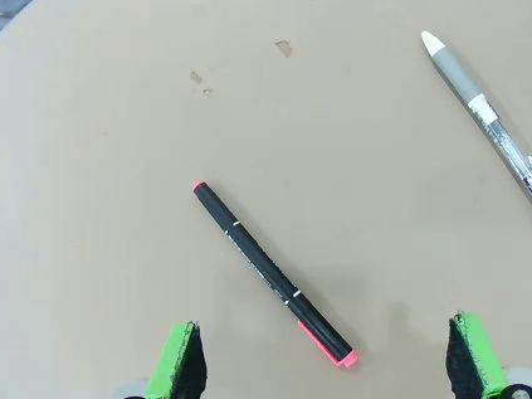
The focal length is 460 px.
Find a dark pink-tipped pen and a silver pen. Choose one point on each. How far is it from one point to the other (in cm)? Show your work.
Dark pink-tipped pen: at (272, 275), depth ~ 24.2 cm
Silver pen: at (497, 136), depth ~ 23.5 cm
Gap across the image ~ 14.5 cm
Depth gap = 24.2 - 23.5 = 0.7 cm
Distance = sqrt(gap across the image**2 + depth gap**2) = sqrt(14.5**2 + 0.7**2) = 14.5 cm
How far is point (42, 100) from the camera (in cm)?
29.1
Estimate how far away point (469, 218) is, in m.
0.239
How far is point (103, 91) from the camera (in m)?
0.283
